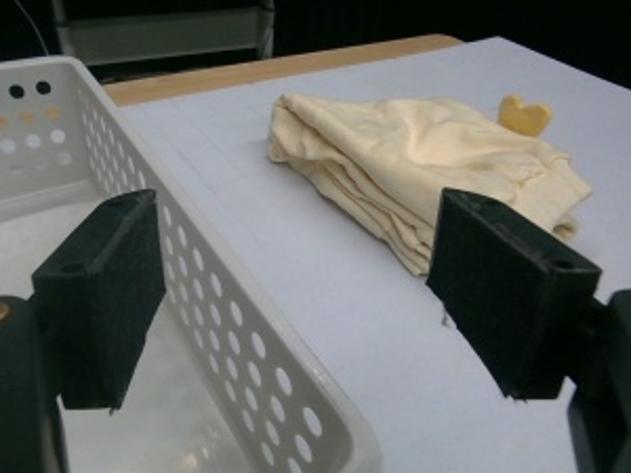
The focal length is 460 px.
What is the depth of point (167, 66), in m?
1.665
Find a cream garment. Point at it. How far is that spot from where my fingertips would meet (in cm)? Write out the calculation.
Where the fingertips would meet: at (296, 232), depth ≈ 10.8 cm
Cream garment: at (381, 152), depth ≈ 27.7 cm
Ahead = object depth - fingertip depth = 27.7 - 10.8 = 16.9 cm
Right of the fingertips ≈ 5.9 cm
Down from the fingertips ≈ -5.6 cm
Distance = sqrt(ahead^2 + right^2 + down^2) = sqrt(16.9^2 + 5.9^2 + (-5.6)^2) = 18.8 cm
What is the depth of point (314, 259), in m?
0.277
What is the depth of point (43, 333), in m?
0.072
